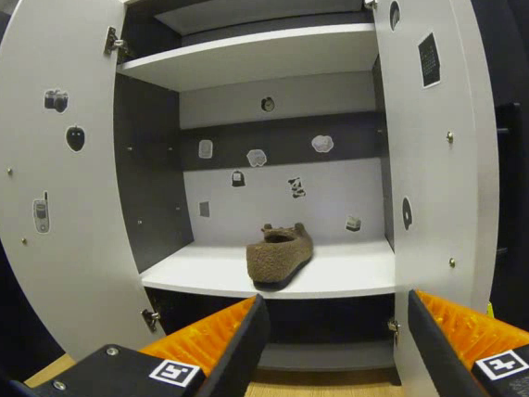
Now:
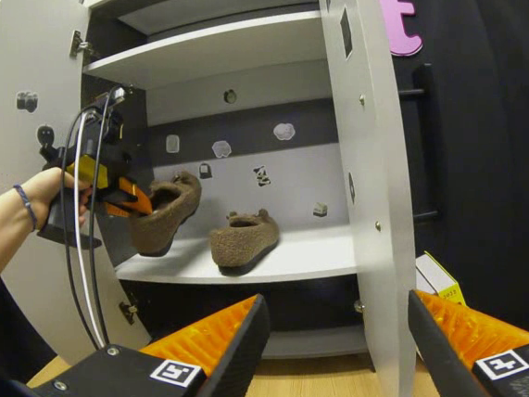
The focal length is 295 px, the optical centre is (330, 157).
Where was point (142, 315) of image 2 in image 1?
[164, 323]
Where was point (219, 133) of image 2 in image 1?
[254, 141]
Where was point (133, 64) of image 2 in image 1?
[171, 66]
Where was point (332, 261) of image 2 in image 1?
[368, 279]
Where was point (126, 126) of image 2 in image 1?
[157, 129]
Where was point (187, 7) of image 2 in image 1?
[228, 10]
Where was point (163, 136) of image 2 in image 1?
[196, 141]
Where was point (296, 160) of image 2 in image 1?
[333, 172]
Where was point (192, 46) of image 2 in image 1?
[236, 52]
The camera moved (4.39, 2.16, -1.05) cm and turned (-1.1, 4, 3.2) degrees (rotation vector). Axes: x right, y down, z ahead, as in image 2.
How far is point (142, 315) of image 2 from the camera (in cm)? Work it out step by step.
In image 1: (164, 323)
Lens distortion: too large to triangulate
Estimated depth ~ 47.8 cm
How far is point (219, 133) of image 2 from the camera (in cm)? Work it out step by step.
In image 1: (254, 141)
Lens distortion: too large to triangulate
Estimated depth ~ 72.5 cm
